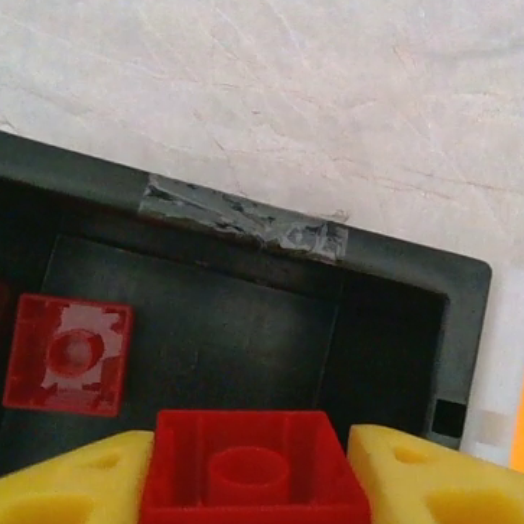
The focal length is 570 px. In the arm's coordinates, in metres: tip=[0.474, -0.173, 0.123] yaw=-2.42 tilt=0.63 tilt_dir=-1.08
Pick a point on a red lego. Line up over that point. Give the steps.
Red lego: at (254, 511)
Going straight down, the gripper lands at: (253, 460)
Offset right in the image ≈ -0.003 m
Offset up in the image ≈ -0.002 m
Image right, in the arm's axes = (cos(yaw), sin(yaw)) = (cos(-2.42), sin(-2.42)) = (-0.751, -0.661)
Image up, in the arm's axes = (-sin(yaw), cos(yaw)) = (0.661, -0.751)
Move = offset right × image right + offset up × image up = -0.003 × (-0.751, -0.661) + (-0.002) × (0.661, -0.751) = (0.001, 0.003) m
New position = tip + move = (0.474, -0.173) + (0.001, 0.003) = (0.475, -0.170) m
Distance to move = √(0.001² + 0.003²) = 0.003 m
Lined up before the move (within 0.02 m)? 0.003 < 0.02, so yes
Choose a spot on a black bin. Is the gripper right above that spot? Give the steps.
Black bin: at (230, 207)
Going straight down, the gripper lands at: (253, 460)
Offset right in the image ≈ -0.002 m
Offset up in the image ≈ 0.047 m
Image right, in the arm's axes = (cos(yaw), sin(yaw)) = (cos(-2.42), sin(-2.42)) = (-0.751, -0.661)
Image up, in the arm's axes = (-sin(yaw), cos(yaw)) = (0.661, -0.751)
Move = offset right × image right + offset up × image up = -0.002 × (-0.751, -0.661) + 0.047 × (0.661, -0.751) = (0.033, -0.034) m
New position = tip + move = (0.474, -0.173) + (0.033, -0.034) = (0.507, -0.207) m
Distance to move = √(0.033² + (-0.034)²) = 0.047 m
Lined up (within 0.02 m)? 0.047 ≥ 0.02, so no
